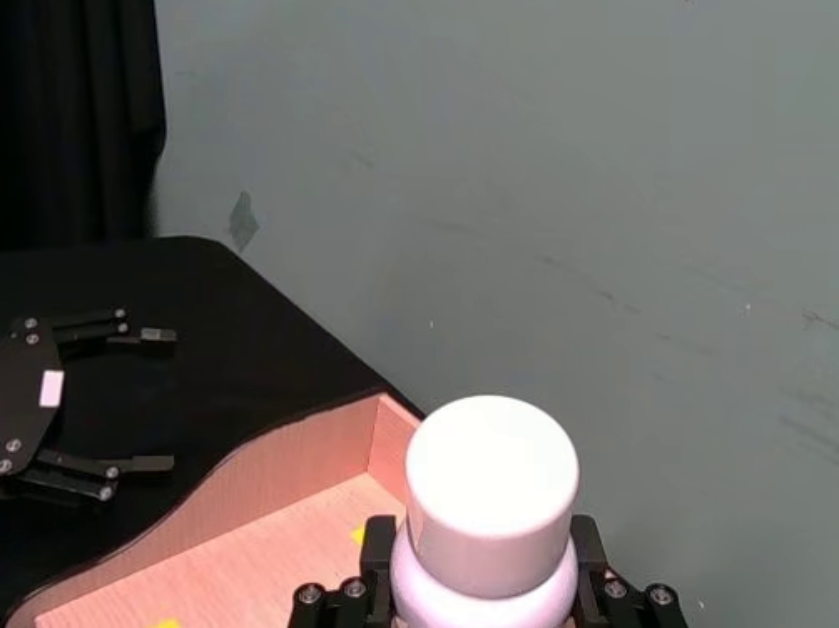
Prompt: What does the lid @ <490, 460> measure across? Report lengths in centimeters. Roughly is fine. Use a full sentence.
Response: Side to side, the width of the lid @ <490, 460> is about 3 cm.

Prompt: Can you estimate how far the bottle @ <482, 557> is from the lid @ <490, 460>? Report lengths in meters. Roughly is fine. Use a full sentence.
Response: distance from the lid @ <490, 460> to the bottle @ <482, 557> is roughly 0.02 m

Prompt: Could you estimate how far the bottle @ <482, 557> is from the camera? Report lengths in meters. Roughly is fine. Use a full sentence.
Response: The distance between the lens and the bottle @ <482, 557> is 0.12 m.

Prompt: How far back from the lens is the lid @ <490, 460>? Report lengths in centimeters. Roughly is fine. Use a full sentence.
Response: From where the picture was taken, the lid @ <490, 460> is about 13 cm away.

